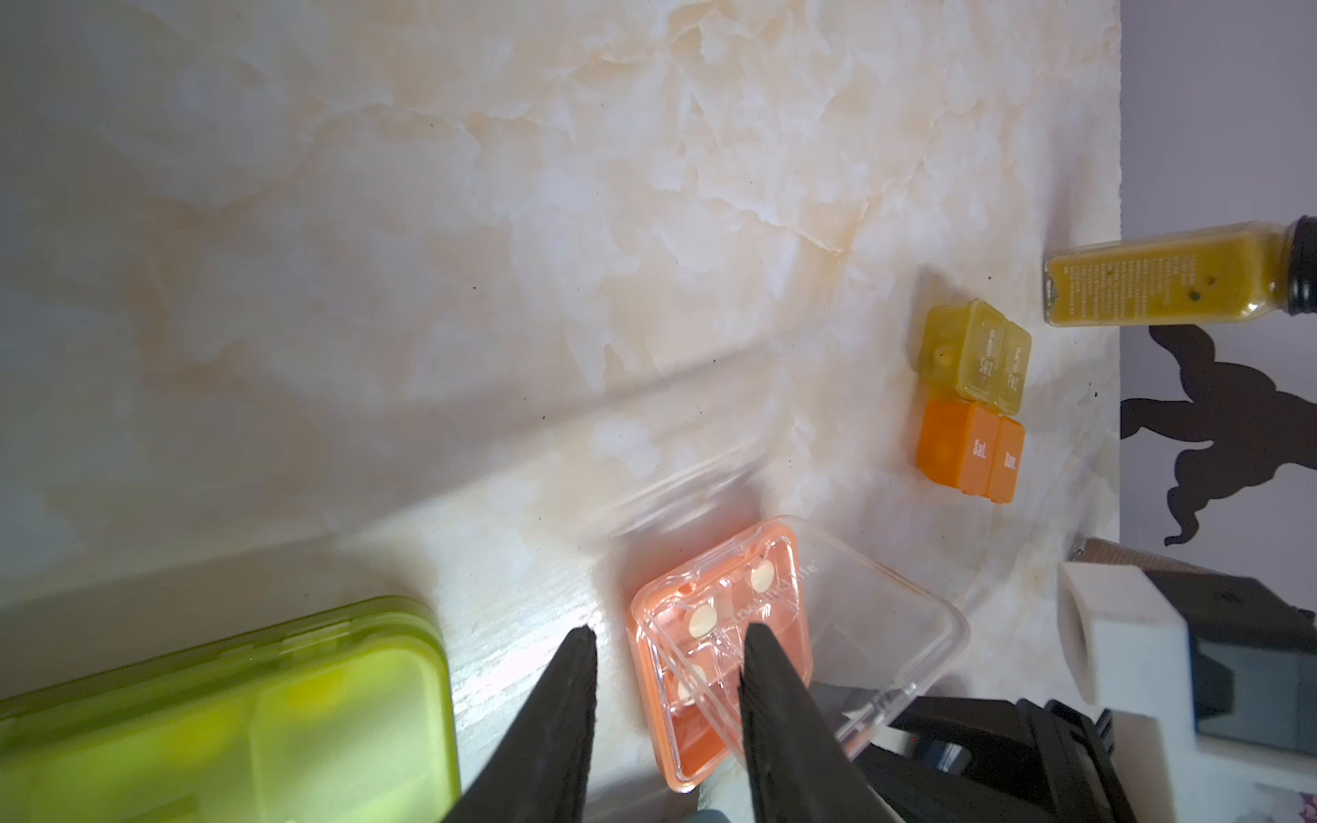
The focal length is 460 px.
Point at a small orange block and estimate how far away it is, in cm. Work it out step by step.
Location: (957, 441)
Opposite edges: (949, 485), (965, 402)
Apparent size = √((965 - 949)² + (485 - 402)²) = 85 px
True size ≈ 3.9 cm
Depth = focal length · true size / apparent size = 460 · 3.9 / 85 = 21.1 cm
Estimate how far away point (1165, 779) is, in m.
0.131
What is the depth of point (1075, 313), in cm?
29.1
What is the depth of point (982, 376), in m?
0.222
